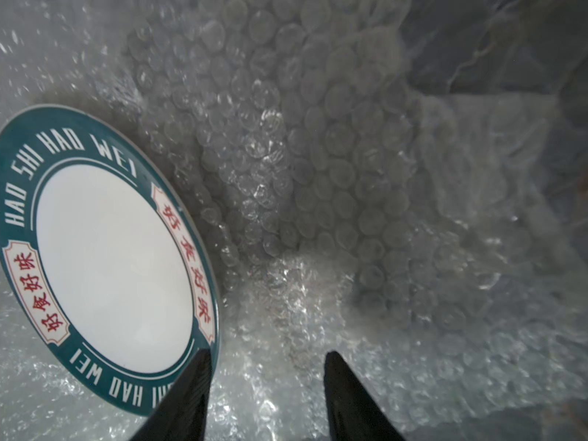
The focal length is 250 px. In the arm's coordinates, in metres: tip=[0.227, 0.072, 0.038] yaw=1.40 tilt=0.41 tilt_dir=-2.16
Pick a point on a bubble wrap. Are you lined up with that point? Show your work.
Bubble wrap: pixel (390, 248)
Spot straight below the gripper: (297, 314)
Error right in the picture ≈ 0.037 m
Error up in the picture ≈ 0.039 m
Picture right, in the arm's axes = (cos(yaw), sin(yaw)) = (cos(1.40), sin(1.40)) = (0.170, 0.985)
Picture up, in the arm's axes = (-sin(yaw), cos(yaw)) = (-0.985, 0.170)
Move = error right * picture right + error up * picture up = 0.037 * (0.170, 0.985) + 0.039 * (-0.985, 0.170) = (-0.032, 0.043) m
New position = tip + move = (0.227, 0.072) + (-0.032, 0.043) = (0.195, 0.115) m
Length of the move = sqrt((-0.032)^2 + 0.043^2) = 0.054 m
Lined up (within 0.02 m)? 0.054 >= 0.02, so no
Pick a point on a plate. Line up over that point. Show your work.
Plate: pixel (100, 250)
Spot straight below the gripper: (297, 314)
Error right in the picture ≈ -0.121 m
Error up in the picture ≈ 0.016 m
Picture right, in the arm's axes = (cos(yaw), sin(yaw)) = (cos(1.40), sin(1.40)) = (0.170, 0.985)
Picture up, in the arm's axes = (-sin(yaw), cos(yaw)) = (-0.985, 0.170)
Move = error right * picture right + error up * picture up = -0.121 * (0.170, 0.985) + 0.016 * (-0.985, 0.170) = (-0.036, -0.116) m
New position = tip + move = (0.227, 0.072) + (-0.036, -0.116) = (0.191, -0.044) m
Length of the move = sqrt((-0.036)^2 + (-0.116)^2) = 0.121 m
Already lined up (within 0.02 m)? 0.121 >= 0.02, so no
